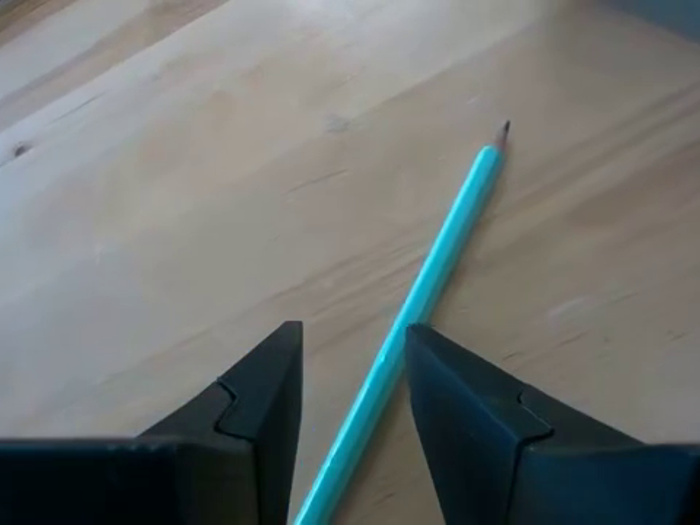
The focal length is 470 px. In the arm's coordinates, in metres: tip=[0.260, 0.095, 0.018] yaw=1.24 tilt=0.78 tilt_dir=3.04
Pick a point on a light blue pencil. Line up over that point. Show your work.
Light blue pencil: pixel (417, 308)
Spot straight below the gripper: (374, 368)
Error right in the picture ≈ 0.013 m
Error up in the picture ≈ 0.016 m
Picture right, in the arm's axes = (cos(yaw), sin(yaw)) = (cos(1.24), sin(1.24)) = (0.325, 0.946)
Picture up, in the arm's axes = (-sin(yaw), cos(yaw)) = (-0.946, 0.325)
Move = error right × picture right + error up × picture up = 0.013 × (0.325, 0.946) + 0.016 × (-0.946, 0.325) = (-0.011, 0.017) m
New position = tip + move = (0.260, 0.095) + (-0.011, 0.017) = (0.249, 0.112) m
Distance to move = √((-0.011)² + 0.017²) = 0.02025 m
Already lined up (within 0.02 m)? 0.02025 ≥ 0.02, so no
